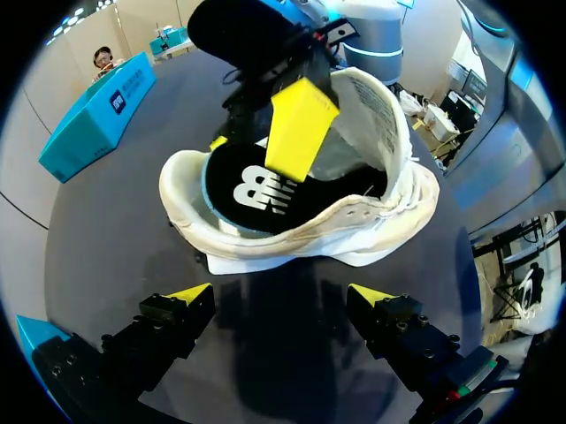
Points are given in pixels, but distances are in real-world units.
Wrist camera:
From the spot at pixel (x=156, y=192) to the spot at pixel (x=259, y=247) it is 0.21 m.
The picture puts the spot at pixel (x=310, y=94) at a depth of 0.08 m.
From the lens, the spot at pixel (x=156, y=192) is about 0.23 m away.
The spot at pixel (x=425, y=268) has a depth from the camera of 0.18 m.
As for the spot at pixel (x=167, y=283) and the spot at pixel (x=187, y=214), the farther away is the spot at pixel (x=167, y=283).
In camera coordinates, the spot at pixel (x=259, y=247) has a depth of 0.11 m.
